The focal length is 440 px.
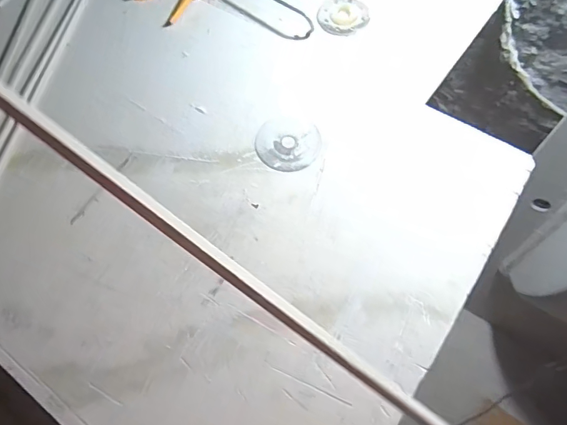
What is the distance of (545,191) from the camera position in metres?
1.00

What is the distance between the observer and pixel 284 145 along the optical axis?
2.110ft

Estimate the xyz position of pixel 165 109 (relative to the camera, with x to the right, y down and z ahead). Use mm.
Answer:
(-183, -160, 655)

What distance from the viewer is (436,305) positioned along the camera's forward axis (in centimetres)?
56.6

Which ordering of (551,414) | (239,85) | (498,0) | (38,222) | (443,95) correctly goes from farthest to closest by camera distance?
(551,414) > (443,95) > (498,0) > (239,85) > (38,222)

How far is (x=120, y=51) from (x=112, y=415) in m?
0.55

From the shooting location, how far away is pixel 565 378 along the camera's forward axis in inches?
51.01

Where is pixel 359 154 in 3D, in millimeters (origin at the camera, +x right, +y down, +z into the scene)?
(110, -87, 646)

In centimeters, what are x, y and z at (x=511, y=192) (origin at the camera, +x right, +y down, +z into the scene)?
(30.5, -2.9, 61.2)

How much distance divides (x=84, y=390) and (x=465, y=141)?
23.68 inches

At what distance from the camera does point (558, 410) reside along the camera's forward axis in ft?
4.26

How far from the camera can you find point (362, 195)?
2.050 ft

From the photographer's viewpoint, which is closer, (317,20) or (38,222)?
(38,222)

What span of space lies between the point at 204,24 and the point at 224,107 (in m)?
0.18

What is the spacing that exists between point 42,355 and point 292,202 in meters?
0.37

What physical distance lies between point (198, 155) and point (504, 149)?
43.8 centimetres

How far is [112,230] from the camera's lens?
1.931 feet

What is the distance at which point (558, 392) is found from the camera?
1305mm

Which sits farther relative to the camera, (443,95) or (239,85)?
(443,95)

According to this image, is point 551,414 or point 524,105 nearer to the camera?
point 524,105

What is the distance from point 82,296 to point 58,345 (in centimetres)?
6.4

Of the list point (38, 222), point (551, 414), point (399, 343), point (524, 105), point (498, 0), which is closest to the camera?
point (399, 343)

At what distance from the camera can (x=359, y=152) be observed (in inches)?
25.44
